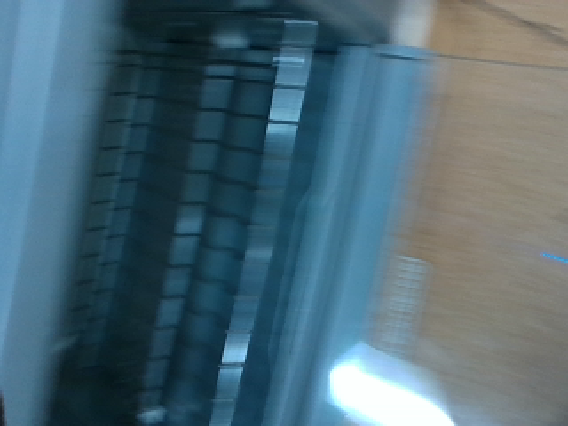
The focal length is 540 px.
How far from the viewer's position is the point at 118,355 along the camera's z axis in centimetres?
38.5

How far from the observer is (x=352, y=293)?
30.7cm

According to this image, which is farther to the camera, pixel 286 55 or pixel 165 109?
pixel 165 109

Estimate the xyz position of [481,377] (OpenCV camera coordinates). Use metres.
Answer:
(0.113, 0.099, 0.328)

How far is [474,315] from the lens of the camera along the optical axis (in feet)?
1.094

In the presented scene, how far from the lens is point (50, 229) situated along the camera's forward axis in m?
0.200

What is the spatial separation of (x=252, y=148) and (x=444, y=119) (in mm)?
128

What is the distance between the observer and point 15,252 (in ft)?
0.643

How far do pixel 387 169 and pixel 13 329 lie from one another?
0.652 feet

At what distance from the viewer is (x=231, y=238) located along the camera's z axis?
1.078 ft

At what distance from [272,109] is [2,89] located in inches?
6.17

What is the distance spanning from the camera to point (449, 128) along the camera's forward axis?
13.88 inches

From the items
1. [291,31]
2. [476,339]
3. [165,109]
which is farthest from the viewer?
[165,109]

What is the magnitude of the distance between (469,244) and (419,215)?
37 millimetres

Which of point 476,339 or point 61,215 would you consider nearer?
point 61,215

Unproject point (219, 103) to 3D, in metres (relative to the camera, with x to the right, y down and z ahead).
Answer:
(-0.047, -0.069, 0.345)

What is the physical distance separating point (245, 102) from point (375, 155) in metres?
0.087

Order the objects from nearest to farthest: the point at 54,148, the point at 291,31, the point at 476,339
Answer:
the point at 54,148 → the point at 291,31 → the point at 476,339

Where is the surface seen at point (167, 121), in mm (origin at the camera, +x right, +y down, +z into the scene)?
(-86, -62, 375)

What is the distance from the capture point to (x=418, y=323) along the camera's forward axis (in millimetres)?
354

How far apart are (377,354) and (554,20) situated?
228mm

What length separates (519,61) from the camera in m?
0.331

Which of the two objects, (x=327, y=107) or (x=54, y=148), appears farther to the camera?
(x=327, y=107)
